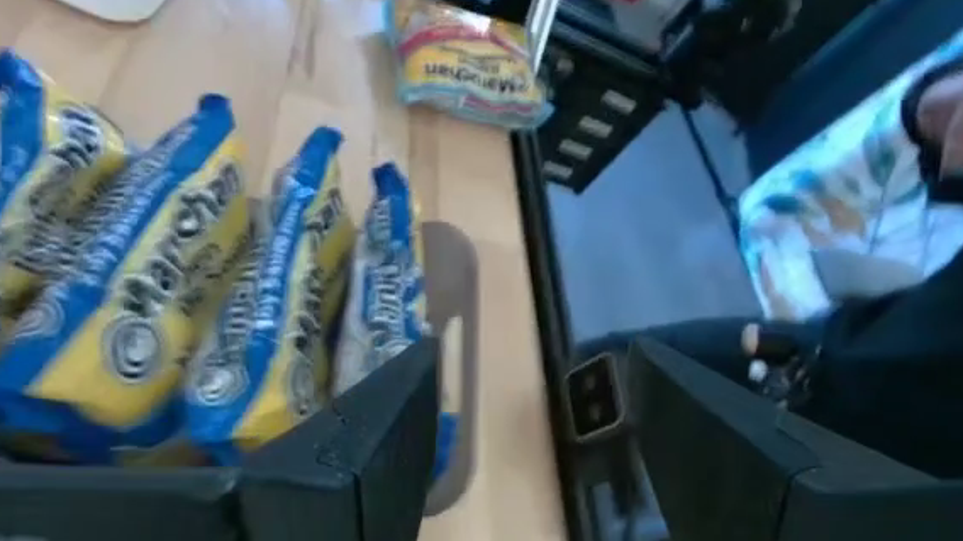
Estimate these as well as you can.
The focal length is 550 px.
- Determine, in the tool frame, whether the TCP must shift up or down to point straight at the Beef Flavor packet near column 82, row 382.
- down
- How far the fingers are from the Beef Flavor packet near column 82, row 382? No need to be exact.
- about 0.13 metres
